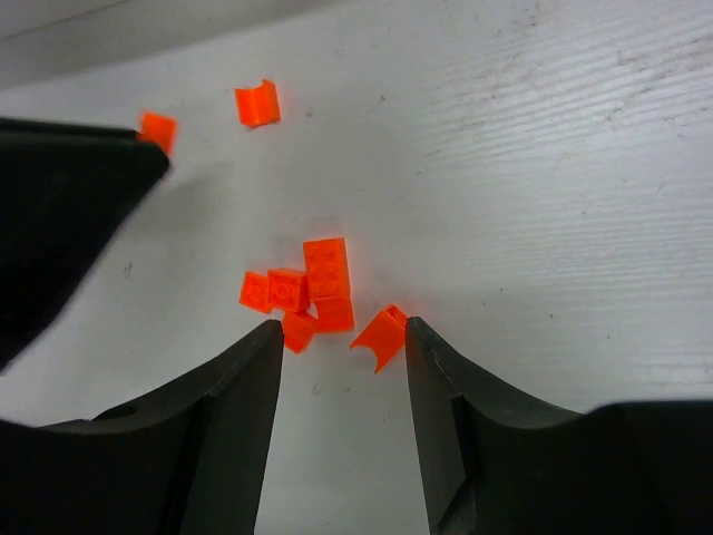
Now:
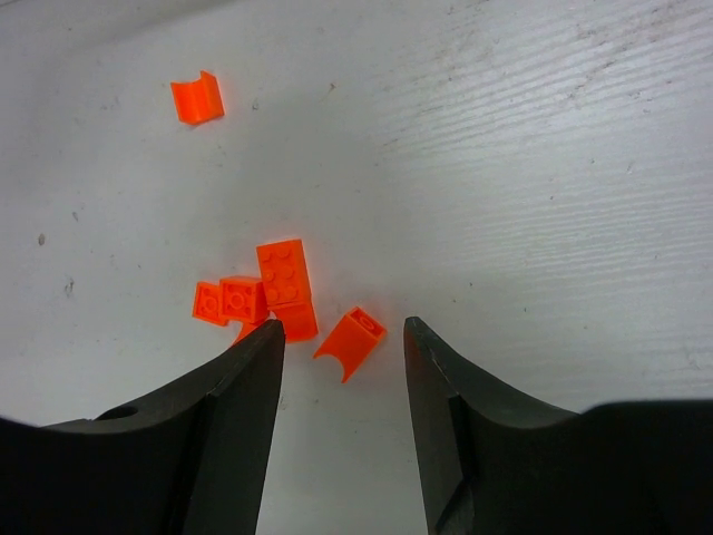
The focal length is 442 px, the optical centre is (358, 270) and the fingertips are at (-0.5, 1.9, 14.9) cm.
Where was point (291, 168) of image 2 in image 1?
[339, 172]
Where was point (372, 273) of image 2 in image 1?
[409, 274]
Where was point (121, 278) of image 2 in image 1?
[176, 263]
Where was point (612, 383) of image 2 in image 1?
[629, 391]
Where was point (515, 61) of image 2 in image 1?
[556, 83]
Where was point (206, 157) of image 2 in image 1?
[262, 158]
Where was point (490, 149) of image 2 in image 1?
[528, 164]
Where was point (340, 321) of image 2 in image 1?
[376, 316]
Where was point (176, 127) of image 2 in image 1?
[236, 128]
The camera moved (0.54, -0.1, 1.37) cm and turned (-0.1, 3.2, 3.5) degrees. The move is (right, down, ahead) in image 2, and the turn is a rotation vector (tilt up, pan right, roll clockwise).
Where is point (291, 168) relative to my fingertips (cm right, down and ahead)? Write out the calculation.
Match in image 1: (339, 172)
Lens distortion: small
Corrected for the turn = (339, 172) rotated by (0.1, -3.2, -3.5) degrees = (308, 173)
Shift in x = 308 - 291 = 17 px
Pixels from centre = 308 - 358 = -50 px
Depth = (focal length × move right - pixels from centre × move ahead) / shift = (442 × 0.54 - (-50) × 1.37) / 17 = (238.68 - (-68.5)) / 17 = 307.18 / 17 = 18.1 cm
Right of the camera = (x - centre x) × depth / focal length = (291 - 358) × 18.1 / 442 = -2.7 cm
Down from the camera = (y - centre y) × depth / focal length = (168 - 270) × 18.1 / 442 = -4.2 cm
From the fingertips = (right, down, depth) - fingertips = (-2.7, -4.2, 18.1) - (-0.5, 1.9, 14.9) = (-2.2, -6.1, 3.2) cm
Between the fingers? no
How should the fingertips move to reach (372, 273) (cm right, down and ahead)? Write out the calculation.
Match in image 1: (409, 274)
Lens distortion: small
Corrected for the turn = (409, 274) rotated by (0.1, -3.2, -3.5) degrees = (384, 271)
Shift in x = 384 - 372 = 12 px
Pixels from centre = 384 - 358 = 26 px
Depth = (focal length × move right - pixels from centre × move ahead) / shift = (442 × 0.54 - 26 × 1.37) / 12 = (238.68 - 35.62) / 12 = 203.06 / 12 = 16.9 cm
Right of the camera = (x - centre x) × depth / focal length = (372 - 358) × 16.9 / 442 = 0.5 cm
Down from the camera = (y - centre y) × depth / focal length = (273 - 270) × 16.9 / 442 = 0.1 cm
From the fingertips = (right, down, depth) - fingertips = (0.5, 0.1, 16.9) - (-0.5, 1.9, 14.9) = (1.0, -1.8, 2.0) cm
Between the fingers? no
